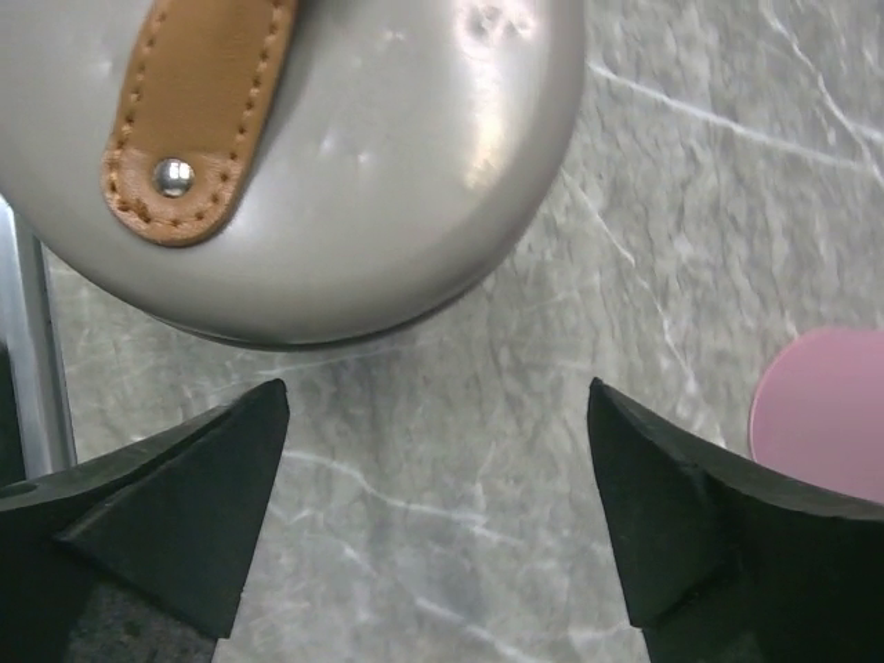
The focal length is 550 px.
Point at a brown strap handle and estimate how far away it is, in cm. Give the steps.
Location: (207, 58)
Edges: (122, 90), (260, 132)
Span in the image = sqrt((260 - 122)**2 + (132 - 90)**2) = 144 px
Real span ~ 2.1 cm
Depth = focal length * real span / span in the image = 550 * 2.1 / 144 = 8.0 cm
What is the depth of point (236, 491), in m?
0.117
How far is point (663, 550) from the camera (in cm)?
9.4
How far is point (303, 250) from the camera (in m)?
0.085
